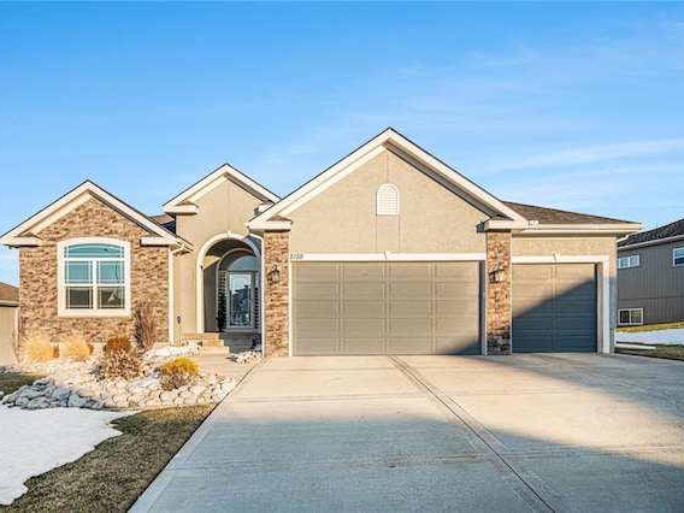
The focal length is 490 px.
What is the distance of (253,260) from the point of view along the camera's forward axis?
18.7 m

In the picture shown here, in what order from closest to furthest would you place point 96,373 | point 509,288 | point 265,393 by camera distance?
point 265,393, point 96,373, point 509,288

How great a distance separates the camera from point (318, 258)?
13.6 metres

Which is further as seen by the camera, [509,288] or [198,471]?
[509,288]

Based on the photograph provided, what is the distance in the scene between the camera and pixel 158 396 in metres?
8.39

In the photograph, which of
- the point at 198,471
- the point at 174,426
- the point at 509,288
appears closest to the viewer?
the point at 198,471

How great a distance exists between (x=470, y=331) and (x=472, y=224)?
2975 mm

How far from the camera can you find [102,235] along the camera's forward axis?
15319mm

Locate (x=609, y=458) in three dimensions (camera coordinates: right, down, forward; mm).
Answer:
(2843, 2141, 5314)

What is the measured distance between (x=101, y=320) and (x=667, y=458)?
14576 mm

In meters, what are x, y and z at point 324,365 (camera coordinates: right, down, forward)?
(-0.42, 2.62, 11.88)

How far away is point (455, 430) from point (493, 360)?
6723 millimetres

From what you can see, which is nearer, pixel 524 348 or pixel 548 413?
pixel 548 413

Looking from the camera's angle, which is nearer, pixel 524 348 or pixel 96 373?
pixel 96 373

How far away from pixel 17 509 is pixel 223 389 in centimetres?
466

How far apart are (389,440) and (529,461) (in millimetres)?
1586

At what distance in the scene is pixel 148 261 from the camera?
50.0 ft

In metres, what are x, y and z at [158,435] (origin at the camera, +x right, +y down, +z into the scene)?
(-2.36, 2.30, 6.28)

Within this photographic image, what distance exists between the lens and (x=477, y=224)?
1383 centimetres

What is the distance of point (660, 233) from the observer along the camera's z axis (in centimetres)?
2695

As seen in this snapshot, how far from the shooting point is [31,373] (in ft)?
38.7

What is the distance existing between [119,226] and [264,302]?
562 centimetres

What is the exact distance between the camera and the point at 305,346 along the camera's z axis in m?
13.5
